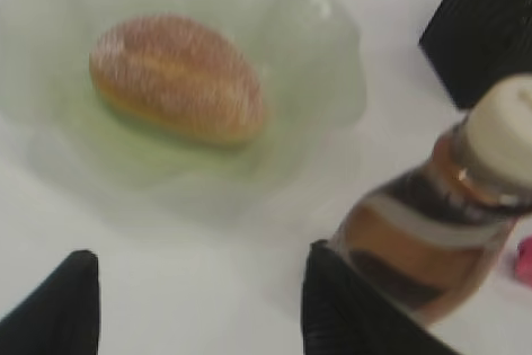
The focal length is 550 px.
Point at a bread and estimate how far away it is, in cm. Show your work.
Pixel: (177, 77)
Opposite edges: (98, 41), (264, 113)
Apparent span = sqrt((264 - 98)^2 + (113 - 41)^2) = 181 px
True span ≈ 10.4 cm
Depth = focal length * true span / apparent span = 550 * 10.4 / 181 = 31.6 cm
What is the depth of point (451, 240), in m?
0.192
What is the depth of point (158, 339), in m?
0.271
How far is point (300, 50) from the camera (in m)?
0.364
